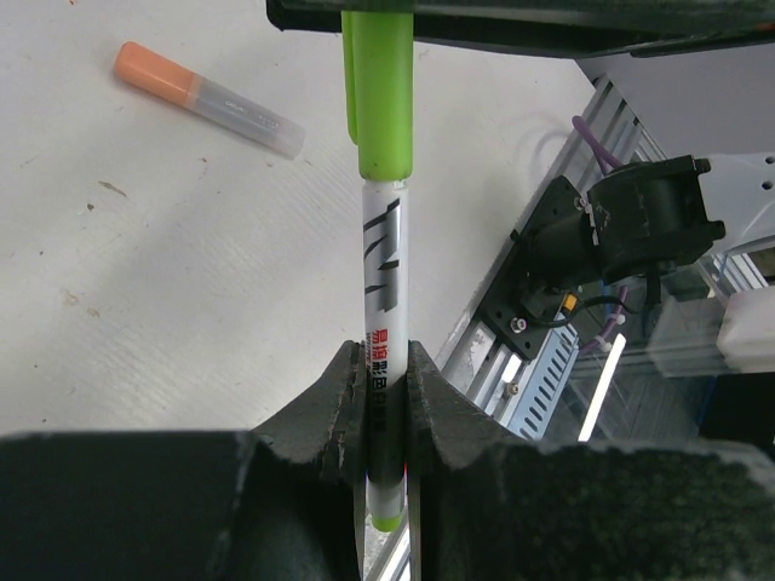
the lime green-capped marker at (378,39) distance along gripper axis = 0.9 cm
